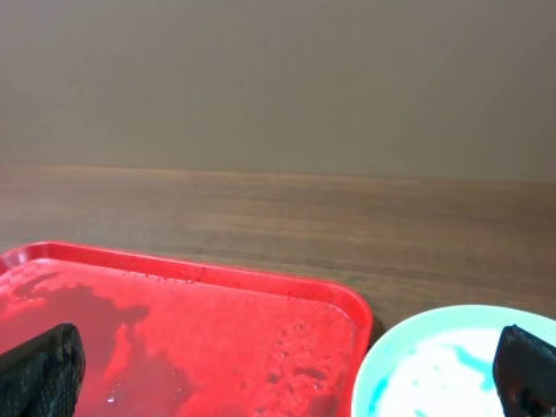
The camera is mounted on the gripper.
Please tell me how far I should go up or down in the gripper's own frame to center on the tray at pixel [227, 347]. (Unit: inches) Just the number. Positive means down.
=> 7.2
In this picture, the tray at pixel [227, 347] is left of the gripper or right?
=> left
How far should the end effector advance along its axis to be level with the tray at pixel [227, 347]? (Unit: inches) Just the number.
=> 7.2
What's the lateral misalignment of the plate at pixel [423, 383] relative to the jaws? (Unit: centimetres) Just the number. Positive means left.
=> -8.9
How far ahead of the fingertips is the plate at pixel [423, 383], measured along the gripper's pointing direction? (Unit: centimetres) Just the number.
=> 13.5
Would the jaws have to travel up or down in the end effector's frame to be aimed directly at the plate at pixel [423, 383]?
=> down
